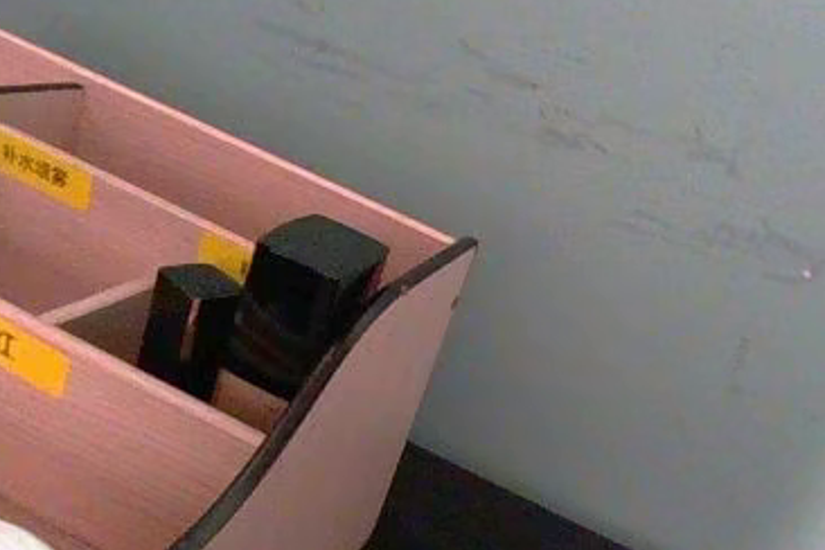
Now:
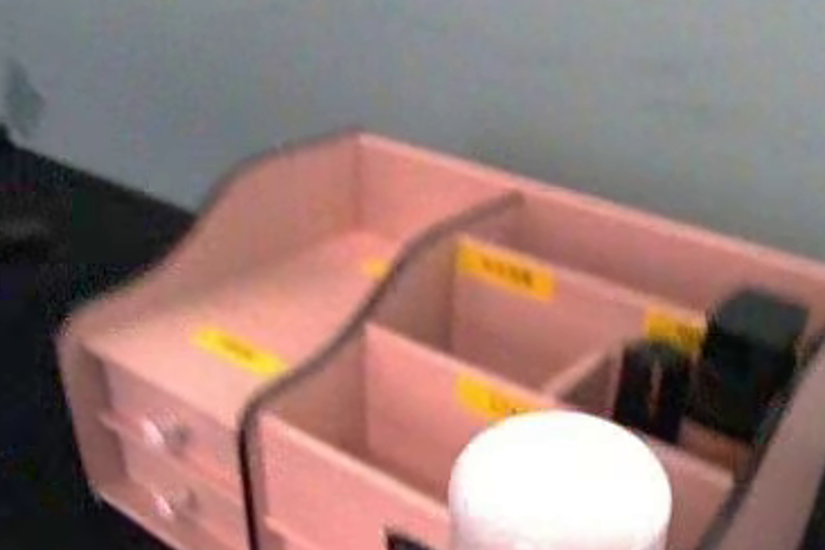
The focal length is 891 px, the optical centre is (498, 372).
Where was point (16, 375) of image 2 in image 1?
out of view
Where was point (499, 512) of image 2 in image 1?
moved
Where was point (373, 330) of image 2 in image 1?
out of view
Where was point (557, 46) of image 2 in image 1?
out of view
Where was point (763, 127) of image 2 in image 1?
[386, 75]
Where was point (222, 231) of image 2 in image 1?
out of view
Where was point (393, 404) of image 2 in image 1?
out of view
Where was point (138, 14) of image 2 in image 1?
out of view
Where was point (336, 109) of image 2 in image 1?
out of view
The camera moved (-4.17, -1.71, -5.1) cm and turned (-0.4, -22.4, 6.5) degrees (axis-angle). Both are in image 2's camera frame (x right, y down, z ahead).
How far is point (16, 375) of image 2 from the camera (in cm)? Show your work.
In image 1: out of view, so can't triangulate
Depth by eye ≈ 50.0 cm
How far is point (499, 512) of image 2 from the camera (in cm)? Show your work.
In image 1: it moved, so can't triangulate
Depth by eye ≈ 12.4 cm
